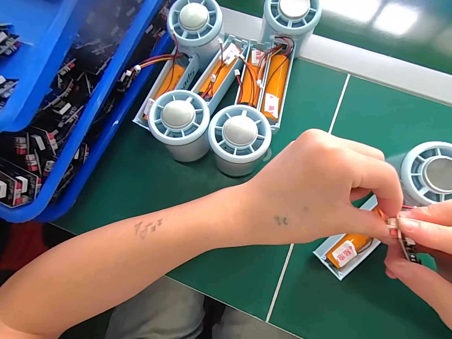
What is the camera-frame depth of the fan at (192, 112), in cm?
24.6
